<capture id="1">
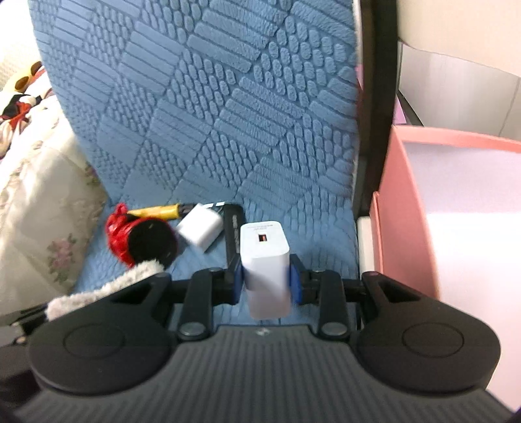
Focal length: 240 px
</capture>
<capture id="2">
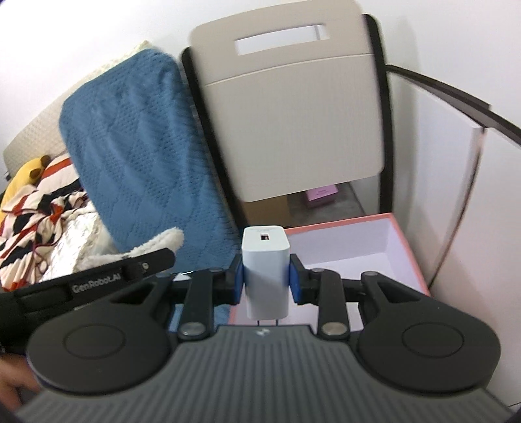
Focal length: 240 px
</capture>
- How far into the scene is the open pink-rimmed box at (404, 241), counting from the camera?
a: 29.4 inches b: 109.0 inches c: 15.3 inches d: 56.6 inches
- c
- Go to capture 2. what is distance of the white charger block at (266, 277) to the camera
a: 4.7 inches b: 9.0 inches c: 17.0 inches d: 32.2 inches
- a
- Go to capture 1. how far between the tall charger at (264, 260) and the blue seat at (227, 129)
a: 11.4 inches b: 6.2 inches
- b
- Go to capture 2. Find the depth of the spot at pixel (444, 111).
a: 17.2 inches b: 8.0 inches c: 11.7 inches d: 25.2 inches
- c
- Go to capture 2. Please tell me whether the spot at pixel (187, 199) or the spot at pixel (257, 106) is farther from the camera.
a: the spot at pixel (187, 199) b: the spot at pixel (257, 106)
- a
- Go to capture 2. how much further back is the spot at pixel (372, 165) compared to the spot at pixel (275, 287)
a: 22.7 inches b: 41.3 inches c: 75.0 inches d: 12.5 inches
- d
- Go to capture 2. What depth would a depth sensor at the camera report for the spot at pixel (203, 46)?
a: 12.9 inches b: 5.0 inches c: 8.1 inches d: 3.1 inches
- a
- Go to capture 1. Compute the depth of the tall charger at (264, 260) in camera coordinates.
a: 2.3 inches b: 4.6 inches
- b
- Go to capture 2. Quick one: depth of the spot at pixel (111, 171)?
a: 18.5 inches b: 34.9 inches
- a
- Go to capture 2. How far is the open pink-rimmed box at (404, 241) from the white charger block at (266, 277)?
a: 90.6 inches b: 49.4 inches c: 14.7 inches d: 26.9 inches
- c
